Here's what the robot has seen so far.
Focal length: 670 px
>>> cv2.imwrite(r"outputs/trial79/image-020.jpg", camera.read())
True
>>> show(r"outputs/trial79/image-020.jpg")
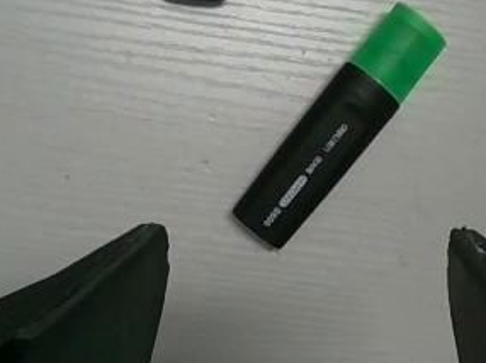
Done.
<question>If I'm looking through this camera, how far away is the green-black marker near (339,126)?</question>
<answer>247 mm</answer>
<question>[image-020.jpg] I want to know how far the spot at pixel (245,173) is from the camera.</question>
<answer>260 mm</answer>
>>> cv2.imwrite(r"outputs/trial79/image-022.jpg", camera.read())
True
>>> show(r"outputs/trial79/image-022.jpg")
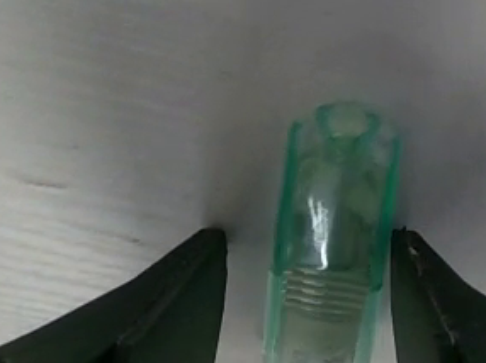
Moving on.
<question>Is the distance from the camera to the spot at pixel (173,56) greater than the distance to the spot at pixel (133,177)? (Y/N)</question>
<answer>N</answer>
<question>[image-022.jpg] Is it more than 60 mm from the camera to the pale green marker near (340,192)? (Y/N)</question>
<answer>Y</answer>
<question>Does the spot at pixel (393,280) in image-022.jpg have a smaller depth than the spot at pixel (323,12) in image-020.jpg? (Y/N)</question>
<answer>Y</answer>
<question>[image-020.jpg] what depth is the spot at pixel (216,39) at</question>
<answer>257 mm</answer>
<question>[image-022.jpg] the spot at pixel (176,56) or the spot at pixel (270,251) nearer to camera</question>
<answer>the spot at pixel (176,56)</answer>
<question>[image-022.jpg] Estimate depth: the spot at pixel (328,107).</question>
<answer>124 mm</answer>
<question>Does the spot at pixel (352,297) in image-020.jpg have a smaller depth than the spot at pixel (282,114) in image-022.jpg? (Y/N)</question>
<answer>N</answer>
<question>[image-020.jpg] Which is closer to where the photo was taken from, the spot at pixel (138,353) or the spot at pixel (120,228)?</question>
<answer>the spot at pixel (138,353)</answer>
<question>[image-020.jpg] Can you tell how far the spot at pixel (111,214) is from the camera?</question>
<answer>255 mm</answer>
